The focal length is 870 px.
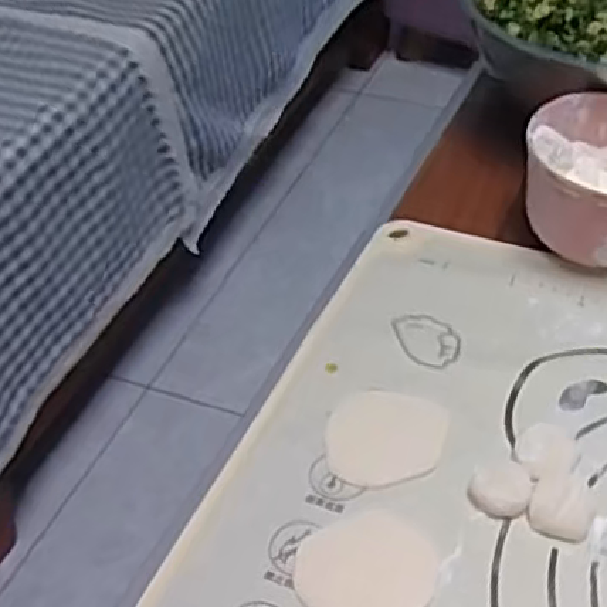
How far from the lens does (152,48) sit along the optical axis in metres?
1.084

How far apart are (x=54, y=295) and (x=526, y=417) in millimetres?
646

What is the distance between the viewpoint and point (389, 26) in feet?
6.122

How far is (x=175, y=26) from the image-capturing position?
1.120 metres

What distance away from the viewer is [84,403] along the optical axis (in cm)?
119.6

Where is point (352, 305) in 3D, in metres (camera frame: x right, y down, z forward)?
(0.033, 0.003, 0.586)

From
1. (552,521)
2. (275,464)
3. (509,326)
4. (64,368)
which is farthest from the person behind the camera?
(64,368)

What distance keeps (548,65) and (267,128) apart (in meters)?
0.757

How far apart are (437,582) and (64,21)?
2.950ft

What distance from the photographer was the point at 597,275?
0.592 m

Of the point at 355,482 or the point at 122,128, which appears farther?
the point at 122,128

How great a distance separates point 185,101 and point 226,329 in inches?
13.55

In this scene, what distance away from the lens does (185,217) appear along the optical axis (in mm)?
1212

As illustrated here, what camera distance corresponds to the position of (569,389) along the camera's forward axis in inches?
20.55

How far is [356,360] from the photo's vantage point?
1.802 ft

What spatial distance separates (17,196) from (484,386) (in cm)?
58.3

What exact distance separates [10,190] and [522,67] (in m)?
0.515

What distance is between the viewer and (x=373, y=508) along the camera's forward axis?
0.473 metres

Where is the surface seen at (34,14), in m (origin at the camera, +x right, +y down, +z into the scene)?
(-0.325, -0.343, 1.138)

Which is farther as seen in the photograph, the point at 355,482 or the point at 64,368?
the point at 64,368

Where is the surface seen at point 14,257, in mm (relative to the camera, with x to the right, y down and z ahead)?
(-299, -44, 932)

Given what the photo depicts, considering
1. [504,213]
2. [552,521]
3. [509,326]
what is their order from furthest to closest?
[504,213] → [509,326] → [552,521]
